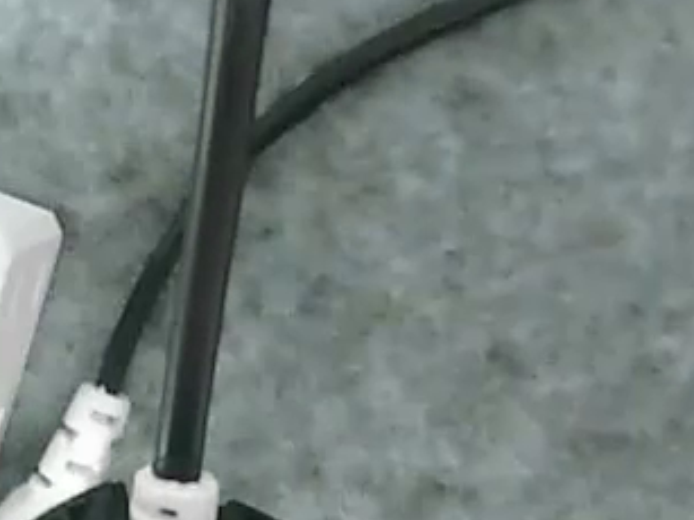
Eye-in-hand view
- Tell me the distance from the camera to point [654, 166]. I need it in inches. Leave out the unit.
= 5.4
- At what distance from the camera does point [274, 231] appear in inches? Leave out the unit.
= 5.4
- Say the depth of point [378, 313]. I need it in inches. Leave out the unit.
= 5.5
- What's the depth to point [387, 120] in inches? Leave out the unit.
= 5.4
- Give me the depth of point [622, 491]. I need it in inches. Leave out the unit.
= 5.6
- distance point [378, 313] and point [274, 231]
I need it in inches. Leave out the unit.
= 0.7
